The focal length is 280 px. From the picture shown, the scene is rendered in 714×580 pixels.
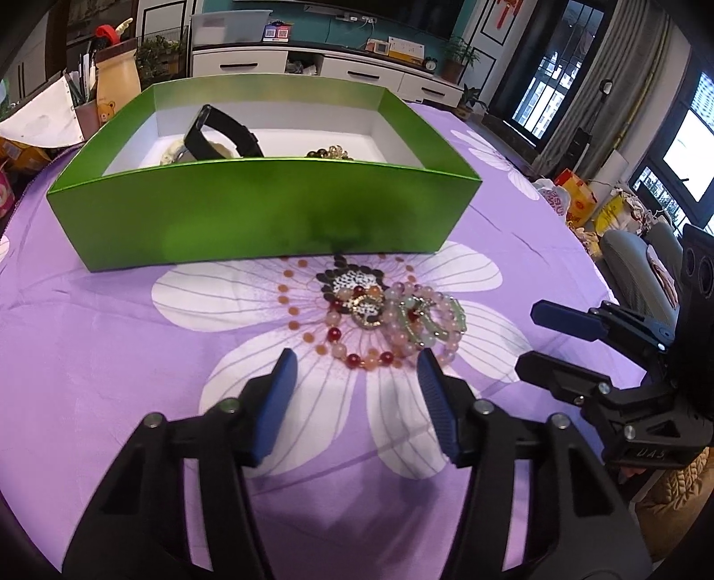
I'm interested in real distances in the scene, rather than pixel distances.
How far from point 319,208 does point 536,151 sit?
274.2cm

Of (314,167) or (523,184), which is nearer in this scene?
(314,167)

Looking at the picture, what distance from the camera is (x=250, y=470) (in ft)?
0.326

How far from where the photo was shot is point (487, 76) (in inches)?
73.50

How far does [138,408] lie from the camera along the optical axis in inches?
3.79

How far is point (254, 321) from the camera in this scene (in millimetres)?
145

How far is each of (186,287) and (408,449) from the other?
15.7 centimetres

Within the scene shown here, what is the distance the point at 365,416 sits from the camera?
130mm

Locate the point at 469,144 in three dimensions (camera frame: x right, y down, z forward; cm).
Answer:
(20.6, -25.5, 42.6)

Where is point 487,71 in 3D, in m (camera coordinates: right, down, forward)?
(1.253, -2.039, 1.814)

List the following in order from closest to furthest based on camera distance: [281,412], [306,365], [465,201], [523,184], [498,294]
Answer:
[281,412]
[306,365]
[465,201]
[498,294]
[523,184]

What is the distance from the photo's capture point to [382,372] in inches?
5.78

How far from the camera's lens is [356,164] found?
0.129 meters

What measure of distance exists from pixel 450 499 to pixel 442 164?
0.750 feet

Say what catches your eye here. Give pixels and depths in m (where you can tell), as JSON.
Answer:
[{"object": "green box", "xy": [268, 210], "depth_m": 0.139}, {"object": "brown bead bracelet", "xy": [330, 153]}, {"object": "white TV cabinet", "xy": [339, 67], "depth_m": 1.390}, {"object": "black watch", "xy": [219, 134]}, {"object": "round gold pendant", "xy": [368, 308], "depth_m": 0.170}, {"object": "purple tablecloth", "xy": [89, 339]}]

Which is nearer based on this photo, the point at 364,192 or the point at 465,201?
the point at 364,192

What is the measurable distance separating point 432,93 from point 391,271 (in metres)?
2.224

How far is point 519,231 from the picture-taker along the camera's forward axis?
0.284 meters
